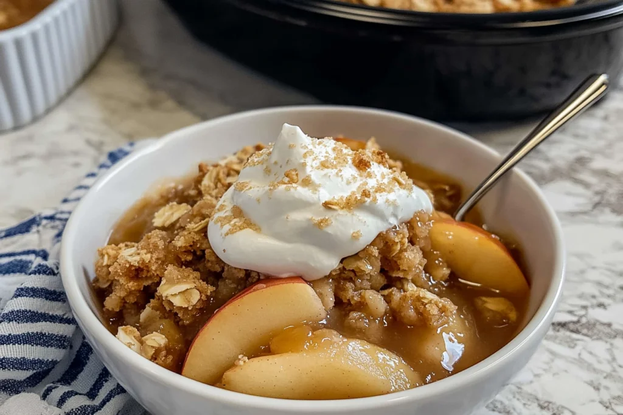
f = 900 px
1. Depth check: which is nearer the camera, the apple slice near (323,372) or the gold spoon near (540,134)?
The apple slice is the nearer one.
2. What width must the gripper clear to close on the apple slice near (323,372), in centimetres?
1.9 centimetres
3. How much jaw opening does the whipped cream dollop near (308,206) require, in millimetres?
My estimate is 64 millimetres.
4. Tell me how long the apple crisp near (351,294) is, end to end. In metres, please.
Best guess, 0.134 metres.
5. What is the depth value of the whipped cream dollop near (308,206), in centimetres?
I'd say 27.3 centimetres.
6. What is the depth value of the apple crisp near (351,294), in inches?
10.9 inches from the camera.
